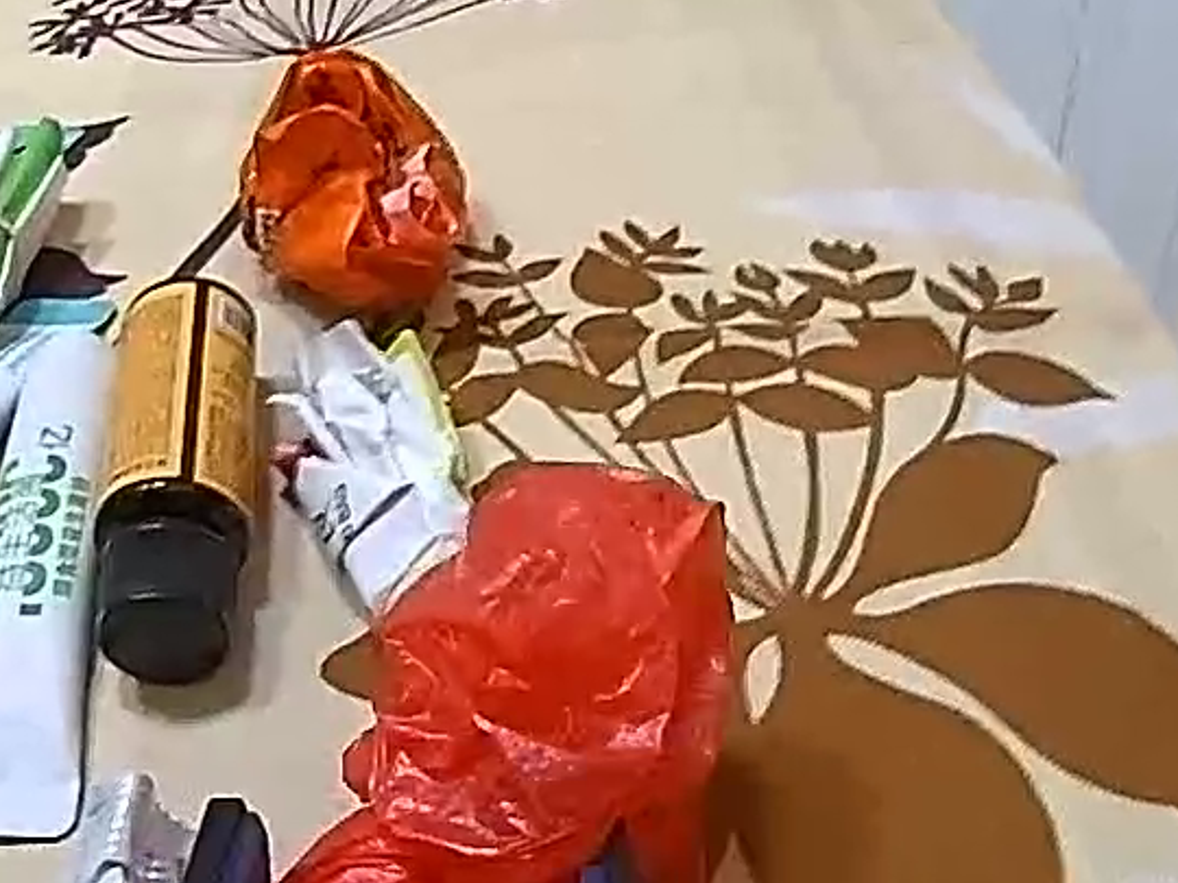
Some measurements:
**Question:** Give the pixel coordinates of an amber bottle.
**Answer:** (179, 461)

**Question:** Depth estimate for the floral tablecloth at pixel (960, 330), please. Give it in inches.
**Answer:** 9.2

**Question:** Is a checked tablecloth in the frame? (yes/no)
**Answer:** no

**Question:** Find the depth of the crumpled red plastic bag at pixel (524, 679). Give it in inches.
**Answer:** 4.9

**Question:** Give the pixel coordinates of an orange wrapper.
**Answer:** (361, 177)

